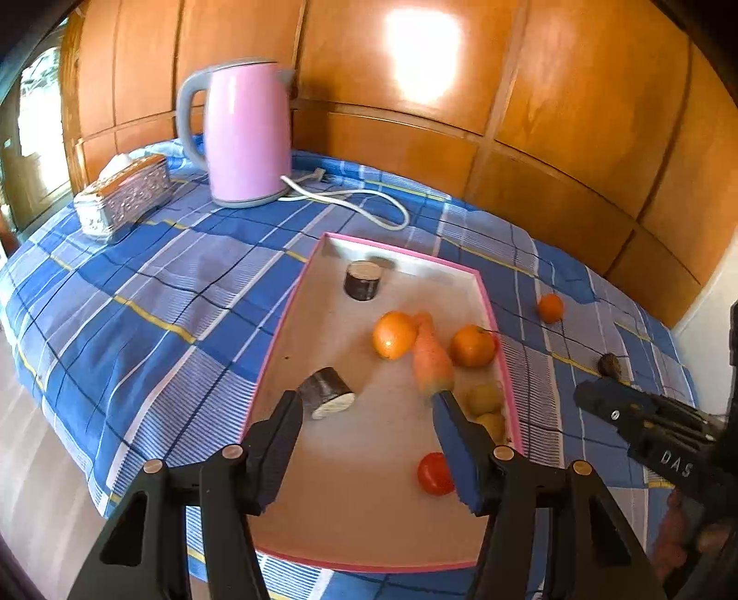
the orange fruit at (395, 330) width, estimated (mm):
35
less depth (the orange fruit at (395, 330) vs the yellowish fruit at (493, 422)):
yellowish fruit
